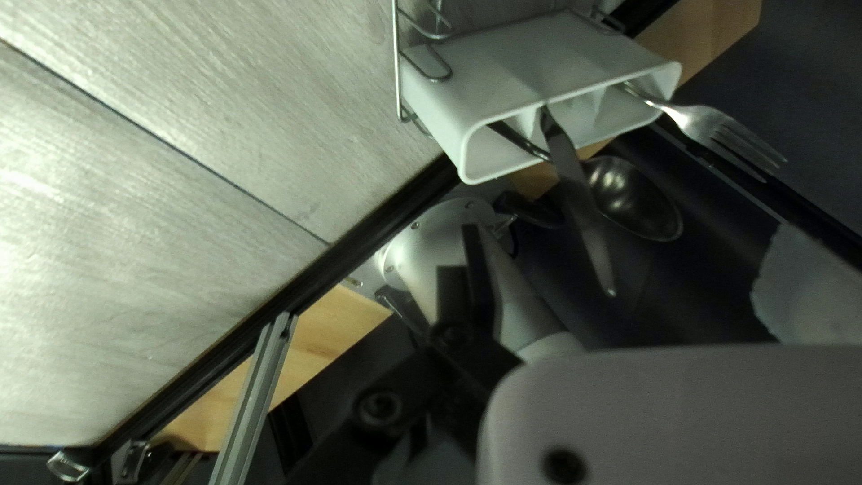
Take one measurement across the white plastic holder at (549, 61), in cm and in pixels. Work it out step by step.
Actual size ≈ 14.4 cm
Edge pixels: (422, 122), (645, 48)
Apparent size = sqrt((645 - 422)^2 + (122 - 48)^2) = 235 px
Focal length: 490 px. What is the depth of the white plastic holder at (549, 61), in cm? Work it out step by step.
Depth = focal length * actual size / apparent size = 490 * 14.4 / 235 = 30.0 cm
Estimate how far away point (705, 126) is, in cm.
30.7
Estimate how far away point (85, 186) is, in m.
0.281
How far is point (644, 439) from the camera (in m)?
0.069
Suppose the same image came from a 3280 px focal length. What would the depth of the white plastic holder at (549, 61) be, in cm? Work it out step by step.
Depth = focal length * actual size / apparent size = 3280 * 14.4 / 235 = 201.0 cm
